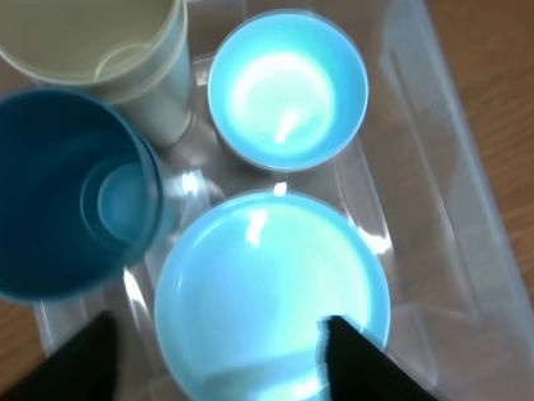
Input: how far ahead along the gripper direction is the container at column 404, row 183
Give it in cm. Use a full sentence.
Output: The forward offset of the container at column 404, row 183 from the gripper's fingertips along the approach axis is 26.8 centimetres.
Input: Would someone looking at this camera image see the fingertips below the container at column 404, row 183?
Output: Yes.
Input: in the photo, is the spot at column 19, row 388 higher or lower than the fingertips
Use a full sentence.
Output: The spot at column 19, row 388 is lower in the photo.
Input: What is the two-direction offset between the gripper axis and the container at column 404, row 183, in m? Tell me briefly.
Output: Go 0.162 metres to the right and 0.094 metres down.
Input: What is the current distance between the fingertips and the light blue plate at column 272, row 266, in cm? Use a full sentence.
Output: From the end effector fingertips to the light blue plate at column 272, row 266 it is 26.2 centimetres.
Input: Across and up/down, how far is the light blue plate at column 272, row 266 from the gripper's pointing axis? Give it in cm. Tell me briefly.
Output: Move 4.0 centimetres to the right and 14.6 centimetres down.
